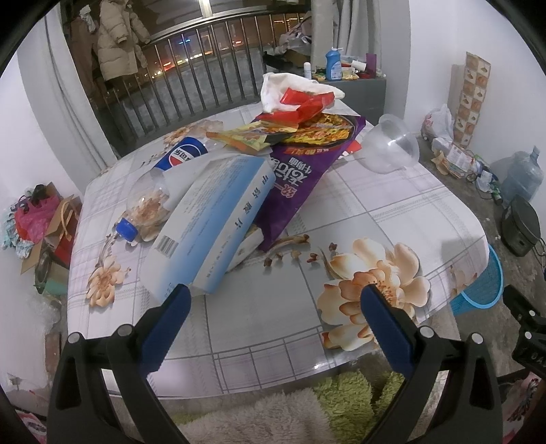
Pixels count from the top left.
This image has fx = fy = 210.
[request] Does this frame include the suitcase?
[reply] no
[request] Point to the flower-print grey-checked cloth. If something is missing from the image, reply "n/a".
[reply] [375, 212]
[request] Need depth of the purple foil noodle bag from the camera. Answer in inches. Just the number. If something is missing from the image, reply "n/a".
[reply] 8.5
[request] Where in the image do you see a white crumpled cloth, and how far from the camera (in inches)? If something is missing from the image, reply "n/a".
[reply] [290, 83], 9.8 in
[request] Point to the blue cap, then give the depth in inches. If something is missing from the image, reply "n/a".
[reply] [126, 230], 8.5 in
